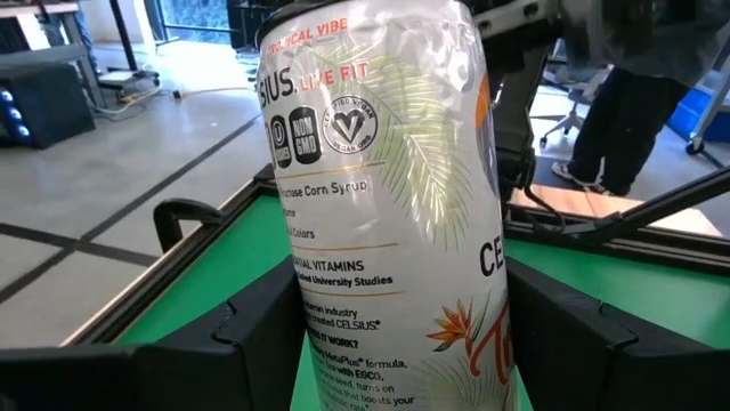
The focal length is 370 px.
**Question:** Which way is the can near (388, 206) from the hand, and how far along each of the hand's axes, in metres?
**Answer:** left 0.006, up 0.030, back 0.025

